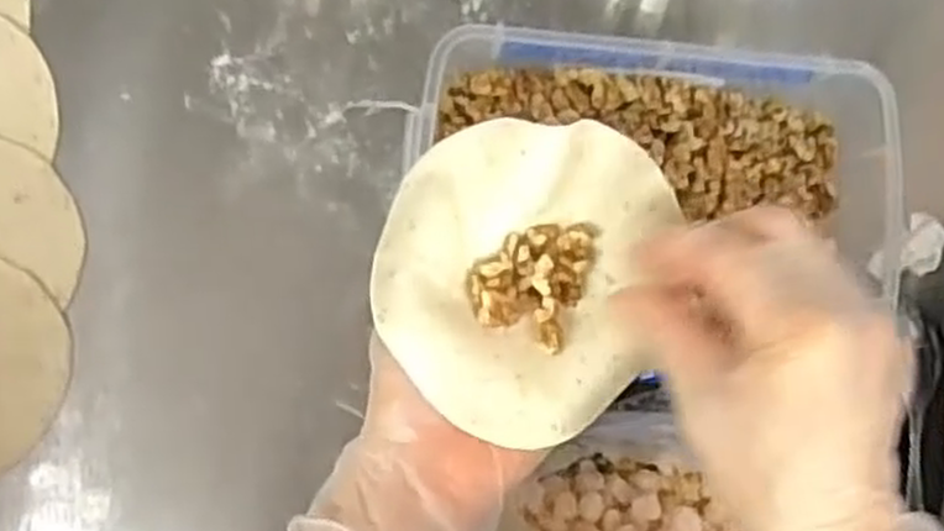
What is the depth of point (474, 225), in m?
0.376
